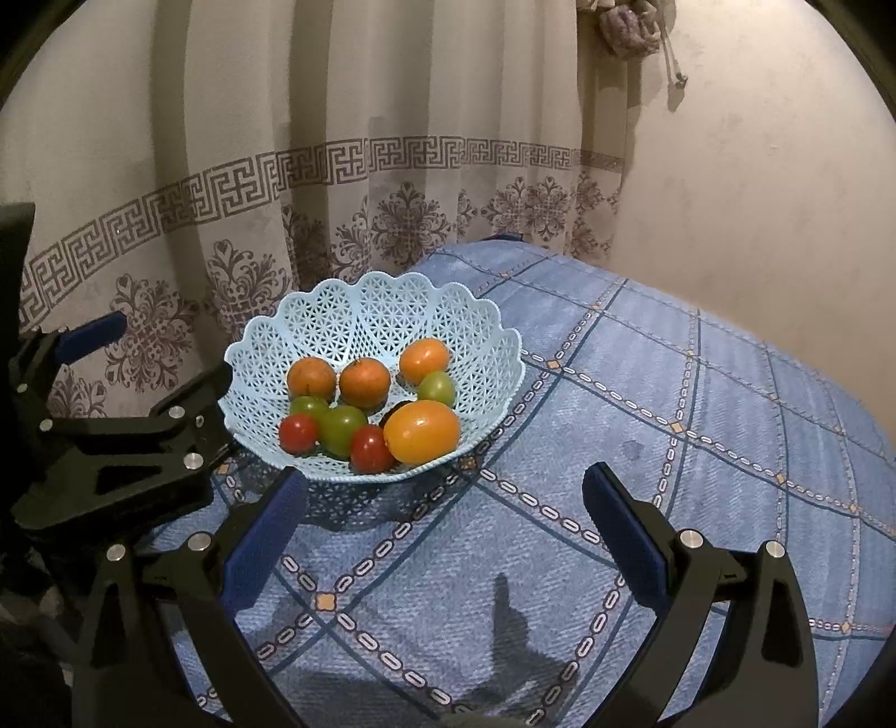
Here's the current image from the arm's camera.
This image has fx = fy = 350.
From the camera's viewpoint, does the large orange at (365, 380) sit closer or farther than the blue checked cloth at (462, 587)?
farther
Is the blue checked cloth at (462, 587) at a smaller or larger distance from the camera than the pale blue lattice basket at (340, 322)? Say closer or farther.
closer
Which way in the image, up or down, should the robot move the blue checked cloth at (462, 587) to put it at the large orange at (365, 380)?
up
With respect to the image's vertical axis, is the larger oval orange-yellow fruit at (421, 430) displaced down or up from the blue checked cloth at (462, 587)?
up
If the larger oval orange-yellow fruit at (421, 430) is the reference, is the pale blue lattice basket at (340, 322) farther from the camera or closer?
farther
